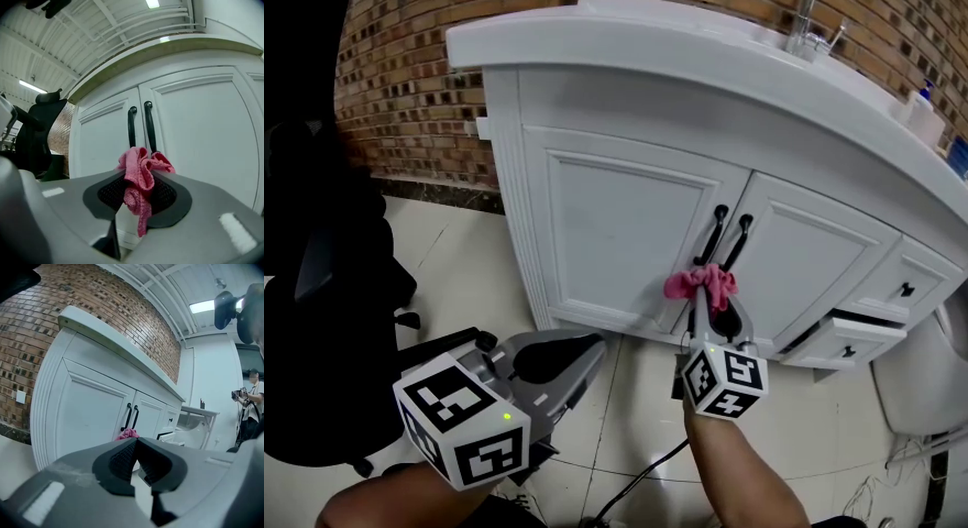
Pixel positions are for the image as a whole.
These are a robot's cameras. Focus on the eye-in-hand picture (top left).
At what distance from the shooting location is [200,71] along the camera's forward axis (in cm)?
11.6

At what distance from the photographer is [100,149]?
206 millimetres

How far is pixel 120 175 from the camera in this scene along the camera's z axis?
0.282ft

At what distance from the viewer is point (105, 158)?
0.19 metres

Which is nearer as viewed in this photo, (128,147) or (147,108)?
(147,108)

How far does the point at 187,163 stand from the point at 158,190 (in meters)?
0.07

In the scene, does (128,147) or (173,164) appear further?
(128,147)

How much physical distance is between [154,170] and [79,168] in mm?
267

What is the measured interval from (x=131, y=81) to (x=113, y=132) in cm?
15.2

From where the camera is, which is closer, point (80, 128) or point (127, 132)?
point (127, 132)

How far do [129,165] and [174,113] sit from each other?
12.3 cm

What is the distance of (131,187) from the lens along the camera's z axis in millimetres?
85

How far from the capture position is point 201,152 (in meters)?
0.10

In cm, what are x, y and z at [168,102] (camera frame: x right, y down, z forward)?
(7.5, -6.2, 14.5)

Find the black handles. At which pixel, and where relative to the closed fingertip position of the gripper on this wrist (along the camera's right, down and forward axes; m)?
[132, 127], offset (-0.001, -0.060, 0.038)

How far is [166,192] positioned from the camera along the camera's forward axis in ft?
0.21

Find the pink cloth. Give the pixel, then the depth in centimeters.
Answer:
[140,177], 8.6 centimeters

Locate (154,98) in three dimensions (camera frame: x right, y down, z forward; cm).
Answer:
(4.8, -7.4, 15.8)

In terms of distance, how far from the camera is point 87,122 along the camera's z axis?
262 millimetres
